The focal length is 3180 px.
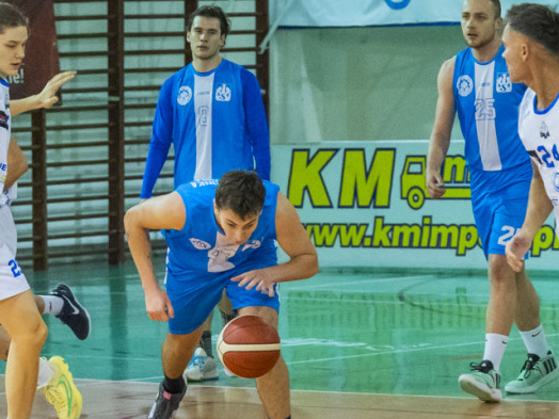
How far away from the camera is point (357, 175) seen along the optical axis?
30.4 metres

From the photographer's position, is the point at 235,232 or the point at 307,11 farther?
the point at 307,11

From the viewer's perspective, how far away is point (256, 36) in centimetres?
3566

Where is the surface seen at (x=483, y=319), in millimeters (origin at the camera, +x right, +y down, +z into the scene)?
(1420, 764, 22138)

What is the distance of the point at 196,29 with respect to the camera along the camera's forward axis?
16.6 m

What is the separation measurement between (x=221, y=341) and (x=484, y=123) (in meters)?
5.08

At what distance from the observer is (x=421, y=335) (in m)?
20.7

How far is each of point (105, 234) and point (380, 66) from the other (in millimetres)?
5642

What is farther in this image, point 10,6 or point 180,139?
point 180,139

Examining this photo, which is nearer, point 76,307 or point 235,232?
point 235,232

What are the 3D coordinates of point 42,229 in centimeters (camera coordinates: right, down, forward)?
(-235, 20, 3154)

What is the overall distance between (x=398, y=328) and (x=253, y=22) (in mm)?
15362

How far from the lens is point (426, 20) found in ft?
108

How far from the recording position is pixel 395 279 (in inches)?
1108

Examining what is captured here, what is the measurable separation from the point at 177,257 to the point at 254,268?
358 millimetres

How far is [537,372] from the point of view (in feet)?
53.9

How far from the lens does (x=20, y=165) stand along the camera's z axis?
14.7 metres

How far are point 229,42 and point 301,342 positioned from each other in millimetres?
16276

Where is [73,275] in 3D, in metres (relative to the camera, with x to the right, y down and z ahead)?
(-1.94, 0.62, 29.87)

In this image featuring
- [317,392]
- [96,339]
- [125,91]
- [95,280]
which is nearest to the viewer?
[317,392]

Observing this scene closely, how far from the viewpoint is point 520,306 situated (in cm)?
1647

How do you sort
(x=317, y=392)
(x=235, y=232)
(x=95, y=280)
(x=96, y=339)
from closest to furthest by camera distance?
(x=235, y=232)
(x=317, y=392)
(x=96, y=339)
(x=95, y=280)

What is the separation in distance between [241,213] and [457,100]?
5704mm
